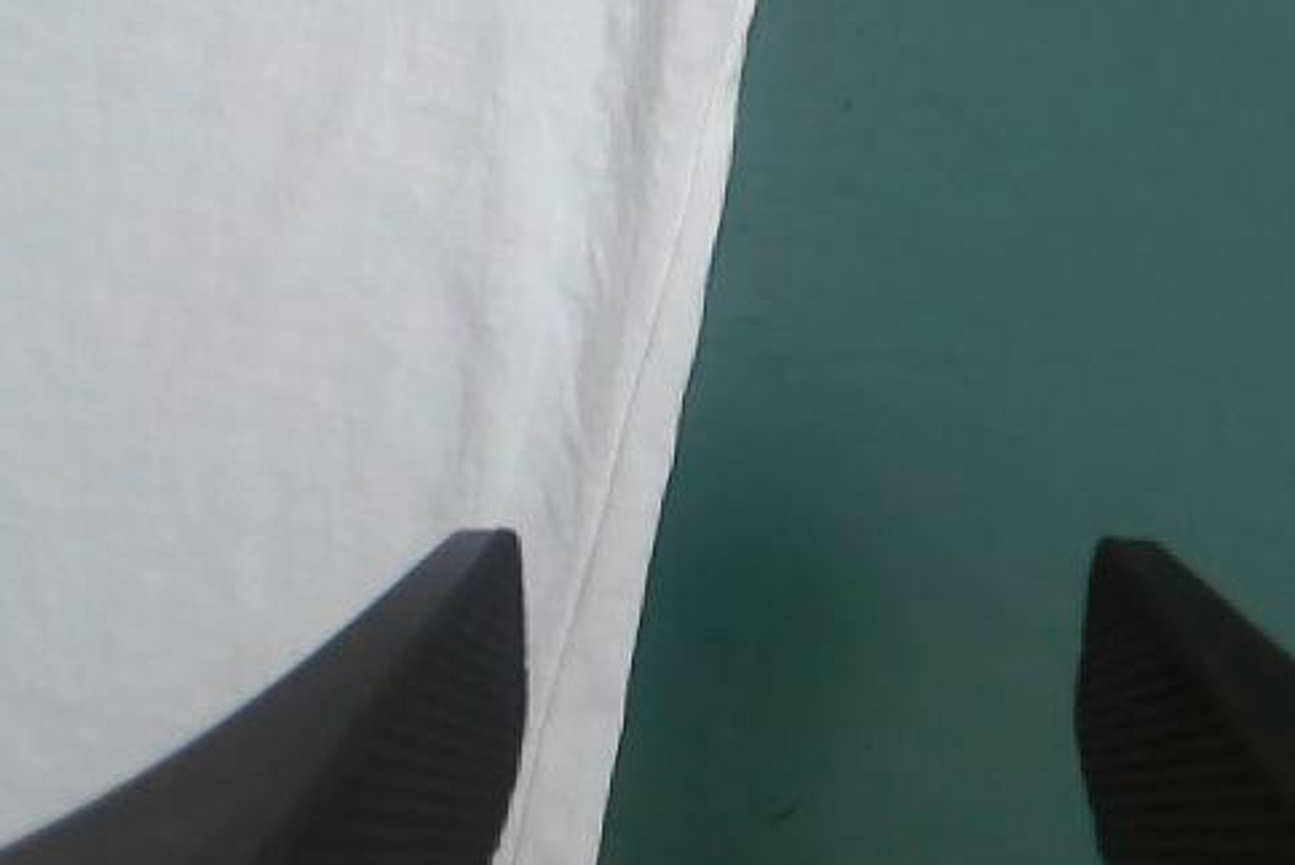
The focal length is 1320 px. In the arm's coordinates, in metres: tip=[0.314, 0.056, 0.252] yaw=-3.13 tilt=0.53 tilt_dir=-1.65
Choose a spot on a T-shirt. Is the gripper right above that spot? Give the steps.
T-shirt: at (343, 6)
Where the gripper would land: (747, 556)
Gap right in the image ≈ -0.095 m
Gap up in the image ≈ 0.119 m
Image right, in the arm's axes = (cos(yaw), sin(yaw)) = (cos(-3.13), sin(-3.13)) = (-1.000, -0.012)
Image up, in the arm's axes = (-sin(yaw), cos(yaw)) = (0.012, -1.000)
Move = gap right × image right + gap up × image up = -0.095 × (-1.000, -0.012) + 0.119 × (0.012, -1.000) = (0.096, -0.118) m
Goal = tip + move = (0.314, 0.056) + (0.096, -0.118) = (0.410, -0.062) m
Length of the move = √(0.096² + (-0.118)²) = 0.152 m
Lined up (within 0.02 m)? 0.152 ≥ 0.02, so no
